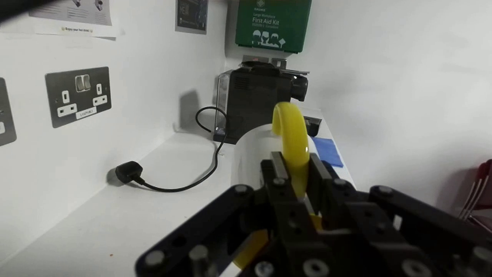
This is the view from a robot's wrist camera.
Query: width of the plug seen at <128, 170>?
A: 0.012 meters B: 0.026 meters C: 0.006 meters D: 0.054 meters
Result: D: 0.054 meters
